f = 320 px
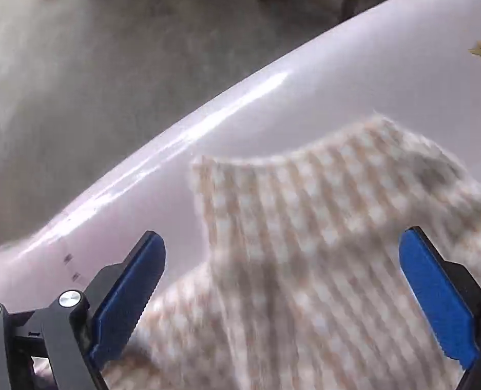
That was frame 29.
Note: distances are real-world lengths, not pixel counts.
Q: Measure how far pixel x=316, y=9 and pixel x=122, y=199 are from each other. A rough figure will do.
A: roughly 36 in
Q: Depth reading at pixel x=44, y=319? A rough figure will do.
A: Looks like 3 in.
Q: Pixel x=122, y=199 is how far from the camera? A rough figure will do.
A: Roughly 8 in from the viewpoint.
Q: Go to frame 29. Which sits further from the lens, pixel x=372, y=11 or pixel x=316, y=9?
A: Pixel x=316, y=9 is deeper.
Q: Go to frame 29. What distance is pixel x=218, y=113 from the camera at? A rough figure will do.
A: Roughly 9 in from the viewpoint.
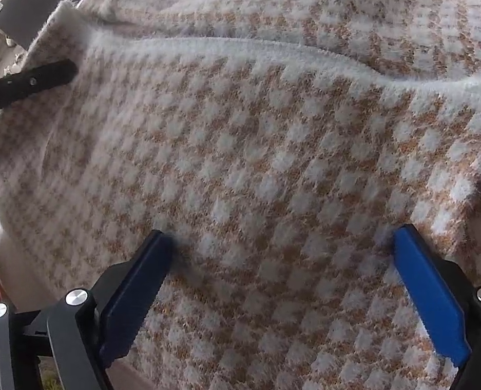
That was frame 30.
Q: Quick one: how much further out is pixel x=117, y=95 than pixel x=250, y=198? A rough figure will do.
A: Roughly 2 in farther from the camera.
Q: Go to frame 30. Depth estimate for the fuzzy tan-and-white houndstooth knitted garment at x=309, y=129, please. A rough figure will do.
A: It's roughly 4 in from the lens.
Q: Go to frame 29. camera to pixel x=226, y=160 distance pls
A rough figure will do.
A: I'd say 8 in.
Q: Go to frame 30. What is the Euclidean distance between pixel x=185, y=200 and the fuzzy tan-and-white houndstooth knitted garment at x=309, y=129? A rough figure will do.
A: ~2 in
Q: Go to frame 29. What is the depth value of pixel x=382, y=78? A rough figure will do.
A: That's 9 in.
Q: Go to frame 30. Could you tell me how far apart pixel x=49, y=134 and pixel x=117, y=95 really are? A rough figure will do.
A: Roughly 3 in in a straight line.
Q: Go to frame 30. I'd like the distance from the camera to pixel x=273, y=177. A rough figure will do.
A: The camera is 5 in from pixel x=273, y=177.
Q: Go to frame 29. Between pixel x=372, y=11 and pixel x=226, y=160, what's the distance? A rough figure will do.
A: My estimate is 8 in.
